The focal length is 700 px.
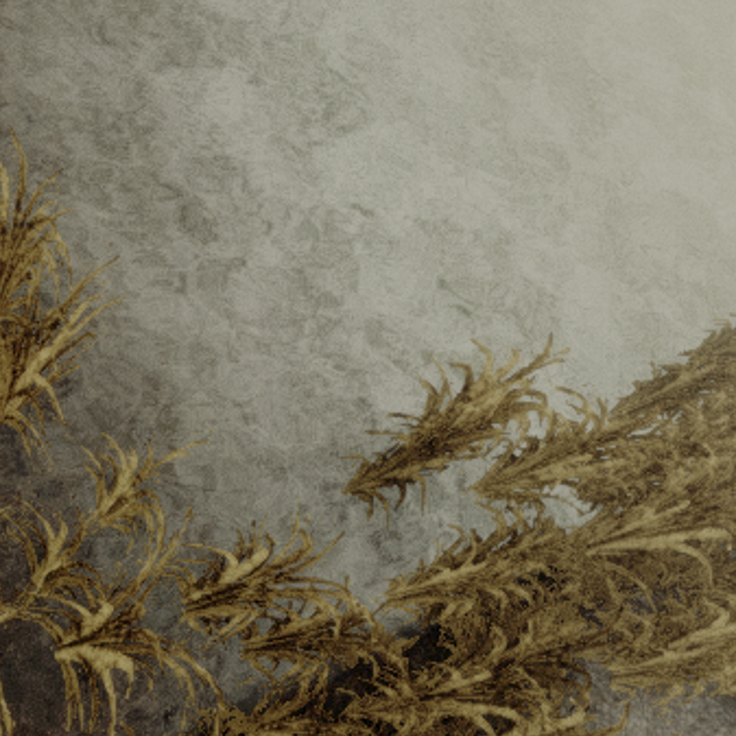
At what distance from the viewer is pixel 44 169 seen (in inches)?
217

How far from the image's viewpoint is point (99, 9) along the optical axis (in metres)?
6.55

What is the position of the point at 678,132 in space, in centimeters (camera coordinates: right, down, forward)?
(503, -386, 1305)

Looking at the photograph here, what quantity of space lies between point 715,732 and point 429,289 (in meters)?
4.86

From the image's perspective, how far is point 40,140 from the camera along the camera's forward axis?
5.61 metres

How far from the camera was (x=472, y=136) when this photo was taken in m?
9.39

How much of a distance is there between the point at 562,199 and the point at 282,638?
7473 mm

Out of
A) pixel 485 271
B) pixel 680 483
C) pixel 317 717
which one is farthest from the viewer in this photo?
pixel 485 271

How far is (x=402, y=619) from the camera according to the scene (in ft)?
19.0

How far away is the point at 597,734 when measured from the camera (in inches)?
164

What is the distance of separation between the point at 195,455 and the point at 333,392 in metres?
1.56

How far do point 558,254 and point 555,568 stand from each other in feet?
13.8

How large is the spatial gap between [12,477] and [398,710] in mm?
3034

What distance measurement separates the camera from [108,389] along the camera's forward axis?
5079 millimetres

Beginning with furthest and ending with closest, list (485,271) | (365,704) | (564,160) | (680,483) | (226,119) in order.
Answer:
1. (564,160)
2. (485,271)
3. (226,119)
4. (680,483)
5. (365,704)

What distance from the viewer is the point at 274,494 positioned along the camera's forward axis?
219 inches

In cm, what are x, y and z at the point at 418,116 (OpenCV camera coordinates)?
(51, -296, 886)

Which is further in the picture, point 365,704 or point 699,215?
point 699,215

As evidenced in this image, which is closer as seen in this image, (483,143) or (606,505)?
(606,505)

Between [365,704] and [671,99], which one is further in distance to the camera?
[671,99]

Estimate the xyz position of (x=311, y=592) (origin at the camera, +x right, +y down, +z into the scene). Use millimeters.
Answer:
(-334, 1266, 3801)

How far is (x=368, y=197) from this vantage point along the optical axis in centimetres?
775

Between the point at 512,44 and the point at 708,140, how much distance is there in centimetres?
476
